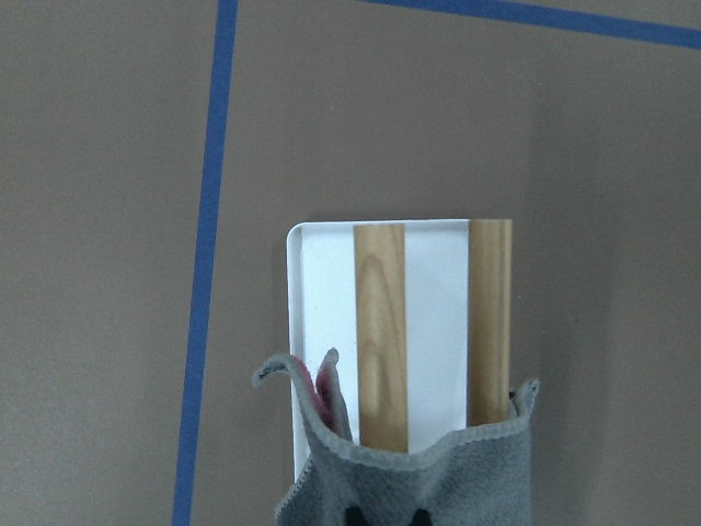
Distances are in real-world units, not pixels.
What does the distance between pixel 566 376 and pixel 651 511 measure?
9.7cm

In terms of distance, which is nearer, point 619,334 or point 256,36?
point 256,36

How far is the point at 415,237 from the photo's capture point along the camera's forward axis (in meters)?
0.269

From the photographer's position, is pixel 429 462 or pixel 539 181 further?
pixel 539 181

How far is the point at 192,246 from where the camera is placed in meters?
0.266

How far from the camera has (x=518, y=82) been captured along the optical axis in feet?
0.873

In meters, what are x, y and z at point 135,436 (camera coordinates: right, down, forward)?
(-0.116, 0.092, 0.274)

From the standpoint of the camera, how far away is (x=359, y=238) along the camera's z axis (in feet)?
0.452

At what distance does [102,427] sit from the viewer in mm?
273

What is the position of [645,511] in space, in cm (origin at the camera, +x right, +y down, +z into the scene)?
(17.0, 14.1, 29.2)

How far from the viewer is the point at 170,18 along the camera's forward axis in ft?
0.837

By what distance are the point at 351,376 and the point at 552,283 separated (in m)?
0.120

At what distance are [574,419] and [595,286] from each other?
75 millimetres

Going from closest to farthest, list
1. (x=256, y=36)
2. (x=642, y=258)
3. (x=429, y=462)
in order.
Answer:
(x=429, y=462)
(x=256, y=36)
(x=642, y=258)

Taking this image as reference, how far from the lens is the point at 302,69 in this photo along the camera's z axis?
260 millimetres

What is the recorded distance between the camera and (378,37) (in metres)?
0.261

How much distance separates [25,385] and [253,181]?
0.162m

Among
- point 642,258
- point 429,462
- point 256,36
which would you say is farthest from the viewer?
point 642,258

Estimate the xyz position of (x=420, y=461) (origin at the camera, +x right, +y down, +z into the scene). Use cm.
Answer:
(1.7, 4.8, 12.6)

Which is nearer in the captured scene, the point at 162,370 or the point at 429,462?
the point at 429,462

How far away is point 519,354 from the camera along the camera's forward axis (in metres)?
0.280

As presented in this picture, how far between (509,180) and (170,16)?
0.193 m

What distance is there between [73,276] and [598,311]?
0.922 ft
